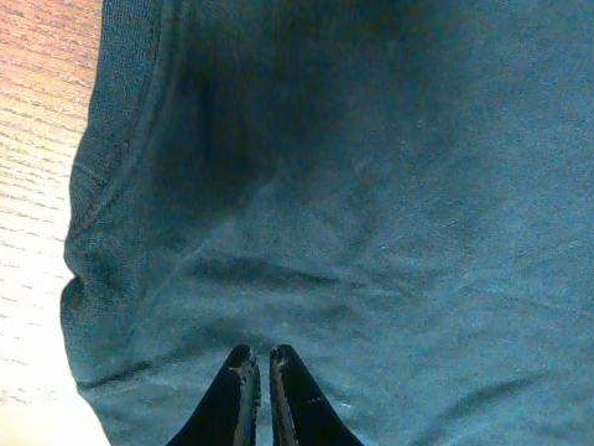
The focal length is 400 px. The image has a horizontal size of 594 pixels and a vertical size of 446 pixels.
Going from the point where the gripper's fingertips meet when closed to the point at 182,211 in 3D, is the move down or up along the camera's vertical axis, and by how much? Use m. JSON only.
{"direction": "up", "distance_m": 0.038}

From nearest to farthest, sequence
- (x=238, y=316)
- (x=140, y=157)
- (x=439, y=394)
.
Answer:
(x=140, y=157) → (x=238, y=316) → (x=439, y=394)

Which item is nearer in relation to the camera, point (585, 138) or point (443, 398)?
point (585, 138)

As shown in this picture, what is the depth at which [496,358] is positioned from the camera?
0.178 meters

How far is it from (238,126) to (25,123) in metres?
0.069

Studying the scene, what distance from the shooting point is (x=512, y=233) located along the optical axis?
0.160 meters

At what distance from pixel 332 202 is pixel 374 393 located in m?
0.087

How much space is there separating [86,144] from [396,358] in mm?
144

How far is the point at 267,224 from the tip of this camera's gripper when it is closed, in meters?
0.057

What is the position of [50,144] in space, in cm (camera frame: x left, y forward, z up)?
(8.1, 12.5, 2.6)

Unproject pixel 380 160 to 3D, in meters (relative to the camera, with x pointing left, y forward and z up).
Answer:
(-0.029, 0.142, 0.022)

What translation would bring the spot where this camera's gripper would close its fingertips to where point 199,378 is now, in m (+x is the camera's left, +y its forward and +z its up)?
(0.029, 0.060, -0.027)

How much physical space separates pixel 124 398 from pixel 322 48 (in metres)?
0.148

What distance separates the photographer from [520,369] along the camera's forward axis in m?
0.182

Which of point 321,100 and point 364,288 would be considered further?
point 364,288

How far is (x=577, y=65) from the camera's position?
0.138 metres

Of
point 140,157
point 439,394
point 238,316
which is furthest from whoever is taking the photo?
point 439,394

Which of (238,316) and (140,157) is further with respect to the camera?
(238,316)

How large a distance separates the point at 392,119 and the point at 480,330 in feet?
0.315

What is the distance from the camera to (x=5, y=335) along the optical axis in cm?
13.9

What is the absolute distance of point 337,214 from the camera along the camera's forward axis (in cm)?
14.5

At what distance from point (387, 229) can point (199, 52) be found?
88mm

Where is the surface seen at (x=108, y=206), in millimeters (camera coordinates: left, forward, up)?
(64, 132, 6)

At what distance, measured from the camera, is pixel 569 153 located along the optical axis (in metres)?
0.152

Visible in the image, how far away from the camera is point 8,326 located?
0.138 meters

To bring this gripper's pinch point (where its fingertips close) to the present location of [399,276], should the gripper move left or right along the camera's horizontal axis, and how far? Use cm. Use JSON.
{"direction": "right", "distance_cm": 4.7}

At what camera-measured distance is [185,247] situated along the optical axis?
0.457ft
